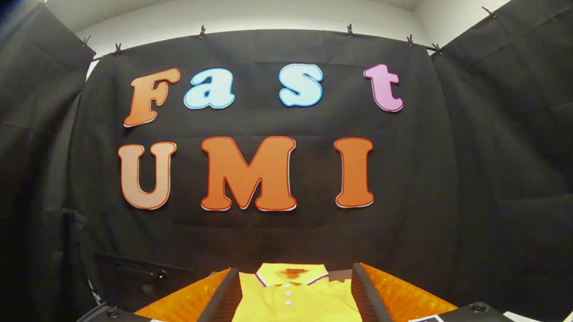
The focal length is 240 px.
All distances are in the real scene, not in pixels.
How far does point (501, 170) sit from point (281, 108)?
1.030 meters

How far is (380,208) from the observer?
0.927 meters

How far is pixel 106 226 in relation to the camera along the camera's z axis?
2.902 feet

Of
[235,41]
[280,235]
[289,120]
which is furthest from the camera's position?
[235,41]

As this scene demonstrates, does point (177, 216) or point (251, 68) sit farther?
point (251, 68)

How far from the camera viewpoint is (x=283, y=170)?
0.937 m

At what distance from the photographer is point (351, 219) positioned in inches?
35.99

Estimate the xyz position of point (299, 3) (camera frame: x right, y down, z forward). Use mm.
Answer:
(94, -1582, 1637)

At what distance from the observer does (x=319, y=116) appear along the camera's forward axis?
99.3 centimetres

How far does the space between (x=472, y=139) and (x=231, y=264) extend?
1.268m

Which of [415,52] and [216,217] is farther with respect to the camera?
[415,52]

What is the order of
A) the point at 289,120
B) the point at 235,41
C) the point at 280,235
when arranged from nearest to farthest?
the point at 280,235 < the point at 289,120 < the point at 235,41

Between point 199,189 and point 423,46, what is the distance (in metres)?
1.548

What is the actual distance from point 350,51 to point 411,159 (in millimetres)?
706

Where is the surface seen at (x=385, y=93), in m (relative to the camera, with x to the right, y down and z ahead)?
(0.467, -0.378, 1.036)

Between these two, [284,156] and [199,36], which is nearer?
[284,156]

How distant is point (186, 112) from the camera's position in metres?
0.988

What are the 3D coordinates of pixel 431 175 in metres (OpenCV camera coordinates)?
(0.665, 0.070, 0.949)

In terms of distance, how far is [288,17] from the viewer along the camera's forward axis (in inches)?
62.00

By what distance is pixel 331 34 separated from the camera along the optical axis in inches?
44.60

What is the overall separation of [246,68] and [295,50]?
10.81 inches

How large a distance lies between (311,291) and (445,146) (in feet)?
3.278

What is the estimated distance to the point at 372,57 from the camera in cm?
109.5
